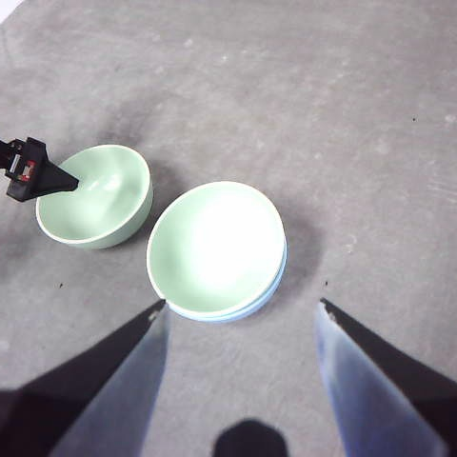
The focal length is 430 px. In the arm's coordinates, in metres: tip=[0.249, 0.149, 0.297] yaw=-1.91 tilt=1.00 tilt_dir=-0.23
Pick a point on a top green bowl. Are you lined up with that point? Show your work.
Top green bowl: at (95, 216)
Where the gripper would land, going straight down: (294, 451)
Gap right in the picture ≈ -0.225 m
Gap up in the picture ≈ 0.260 m
Picture right, in the arm's axes = (cos(yaw), sin(yaw)) = (cos(-1.91), sin(-1.91)) = (-0.333, -0.943)
Picture up, in the arm's axes = (-sin(yaw), cos(yaw)) = (0.943, -0.333)
Move = gap right × picture right + gap up × picture up = -0.225 × (-0.333, -0.943) + 0.260 × (0.943, -0.333) = (0.320, 0.126) m
Goal = tip + move = (0.249, 0.149) + (0.320, 0.126) = (0.569, 0.275) m
Length of the move = √(0.320² + 0.126²) = 0.344 m
Lined up (within 0.02 m)? 0.344 ≥ 0.02, so no
